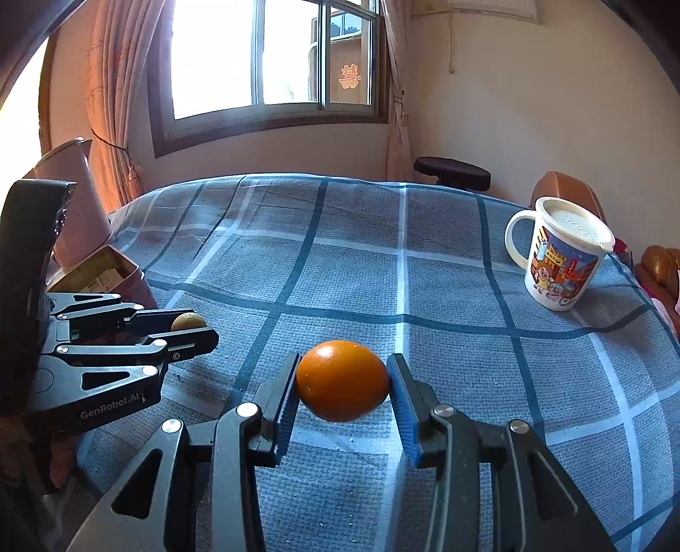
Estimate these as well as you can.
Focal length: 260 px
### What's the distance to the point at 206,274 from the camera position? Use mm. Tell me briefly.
Seen from the camera, the point at 206,274 lies at a depth of 246 millimeters.

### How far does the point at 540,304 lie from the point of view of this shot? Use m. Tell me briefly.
The camera is separated from the point at 540,304 by 0.221 meters.

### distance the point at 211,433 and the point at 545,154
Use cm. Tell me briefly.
The Euclidean distance from the point at 211,433 to the point at 545,154 measures 242.7 centimeters.

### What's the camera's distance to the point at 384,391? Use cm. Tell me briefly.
The point at 384,391 has a depth from the camera of 9.6 centimeters.

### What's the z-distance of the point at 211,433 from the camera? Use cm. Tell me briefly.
The point at 211,433 appears at a camera distance of 6.7 centimeters.

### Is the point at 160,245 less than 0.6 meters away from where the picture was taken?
Yes.

